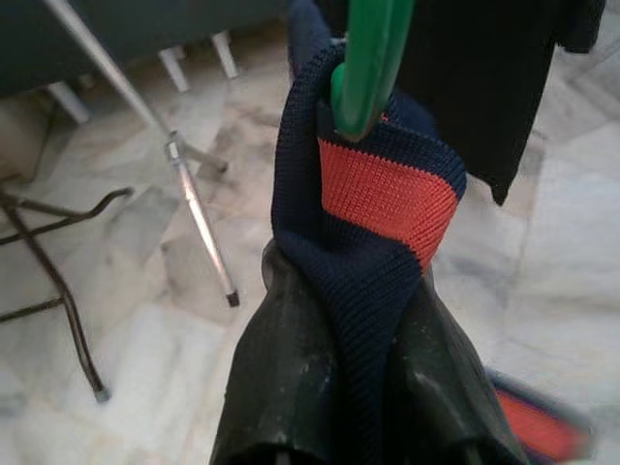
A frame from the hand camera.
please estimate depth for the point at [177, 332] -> Approximately 34 inches.
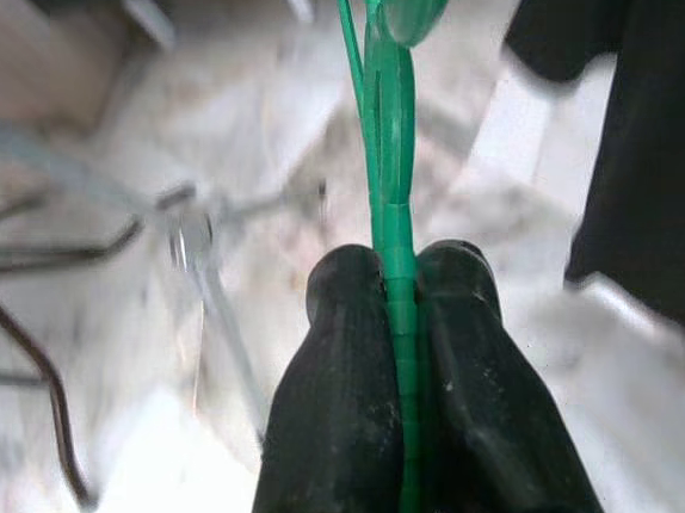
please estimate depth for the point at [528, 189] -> Approximately 30 inches.
